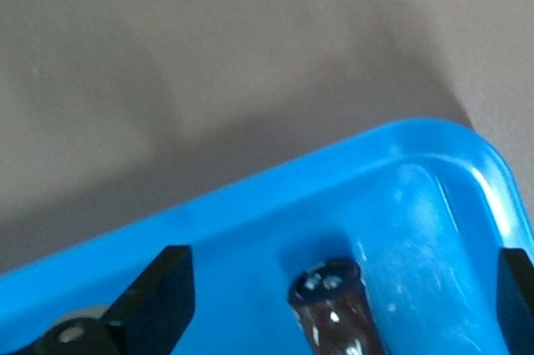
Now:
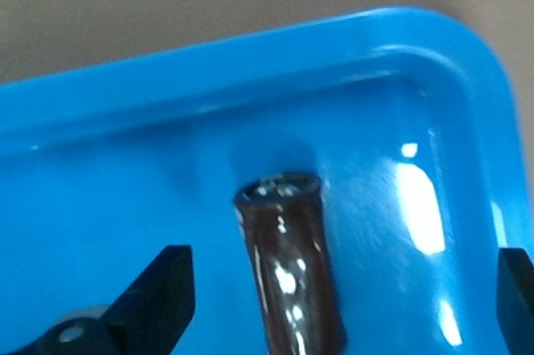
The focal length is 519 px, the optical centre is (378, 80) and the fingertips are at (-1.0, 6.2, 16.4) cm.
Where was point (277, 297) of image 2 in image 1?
out of view
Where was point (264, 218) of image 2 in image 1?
[318, 314]
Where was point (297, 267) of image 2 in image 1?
[352, 349]
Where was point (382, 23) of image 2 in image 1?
[389, 136]
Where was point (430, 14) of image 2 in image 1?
[429, 120]
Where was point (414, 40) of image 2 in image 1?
[420, 146]
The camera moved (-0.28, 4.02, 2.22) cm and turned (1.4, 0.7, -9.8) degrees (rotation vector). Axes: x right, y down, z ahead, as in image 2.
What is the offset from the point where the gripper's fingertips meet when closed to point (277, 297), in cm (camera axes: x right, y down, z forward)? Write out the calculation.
Match in image 1: out of view, so can't triangulate
Depth by eye ≈ 16.4 cm
Right of the camera = (x − centre x) × depth ÷ focal length = (277 − 378) × 16.4 ÷ 519 = -3.2 cm
Down from the camera = (y − centre y) × depth ÷ focal length = (297 − 80) × 16.4 ÷ 519 = 6.9 cm
Offset = (right, down, depth) − fingertips = (-3.2, 6.9, 16.4) − (-1.0, 6.2, 16.4) = (-2.2, 0.7, 0.0) cm
Would the fingertips close on that exact spot? maybe
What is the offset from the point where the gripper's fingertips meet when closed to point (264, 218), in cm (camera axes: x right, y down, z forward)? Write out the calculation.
Match in image 1: (318, 314)
Lens distortion: small
Corrected for the turn = (318, 314) rotated by (-1.4, -0.7, 9.8) degrees = (270, 315)
Disparity in y = 315 − 218 = 97 px
Pixels from centre = 315 − 80 = 235 px
Depth = (focal length × move down − pixels from centre × move ahead) ÷ disparity = (519 × 4.02 − 235 × 2.22) ÷ 97 = (2086.38 − 521.7) ÷ 97 = 1564.68 ÷ 97 = 16.1 cm
Right of the camera = (x − centre x) × depth ÷ focal length = (264 − 378) × 16.1 ÷ 519 = -3.5 cm
Down from the camera = (y − centre y) × depth ÷ focal length = (218 − 80) × 16.1 ÷ 519 = 4.3 cm
Offset = (right, down, depth) − fingertips = (-3.5, 4.3, 16.1) − (-1.0, 6.2, 16.4) = (-2.5, -1.9, -0.3) cm
Would the fingertips close on that exact spot? no
